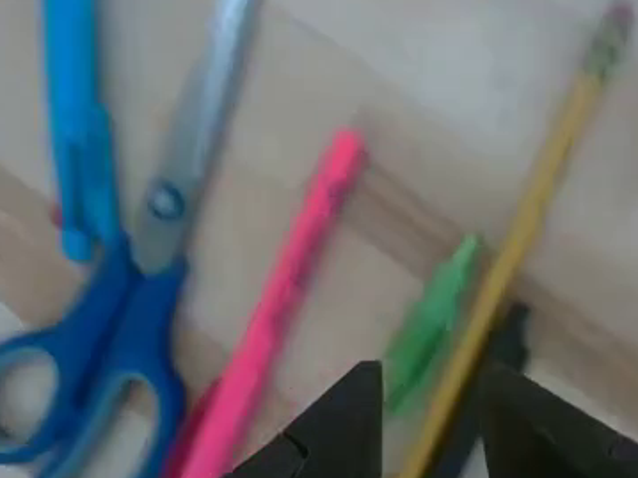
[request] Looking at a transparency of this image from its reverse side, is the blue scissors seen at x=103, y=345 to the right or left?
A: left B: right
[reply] B: right
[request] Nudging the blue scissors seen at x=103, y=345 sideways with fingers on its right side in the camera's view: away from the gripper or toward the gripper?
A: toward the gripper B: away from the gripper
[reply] B: away from the gripper
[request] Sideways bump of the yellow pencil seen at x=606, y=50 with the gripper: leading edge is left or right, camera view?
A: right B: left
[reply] A: right
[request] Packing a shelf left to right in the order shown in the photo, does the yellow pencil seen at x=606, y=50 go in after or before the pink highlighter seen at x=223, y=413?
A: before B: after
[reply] B: after
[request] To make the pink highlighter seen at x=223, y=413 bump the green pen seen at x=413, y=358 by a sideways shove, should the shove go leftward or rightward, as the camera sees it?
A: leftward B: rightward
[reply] B: rightward
